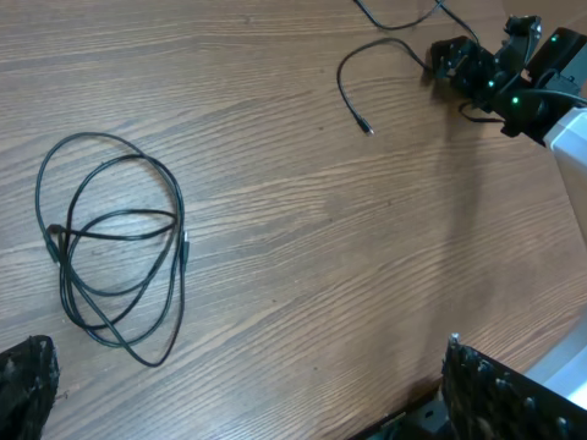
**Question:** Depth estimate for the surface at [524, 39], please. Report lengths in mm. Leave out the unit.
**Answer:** 624

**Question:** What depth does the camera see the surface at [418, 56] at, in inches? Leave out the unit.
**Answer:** 28.1

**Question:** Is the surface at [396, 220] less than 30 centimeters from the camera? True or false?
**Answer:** False

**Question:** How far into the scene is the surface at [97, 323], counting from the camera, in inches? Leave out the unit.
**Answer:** 17.0

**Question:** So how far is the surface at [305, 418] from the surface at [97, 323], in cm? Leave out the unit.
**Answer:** 29.3

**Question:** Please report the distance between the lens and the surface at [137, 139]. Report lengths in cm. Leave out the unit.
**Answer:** 48.4

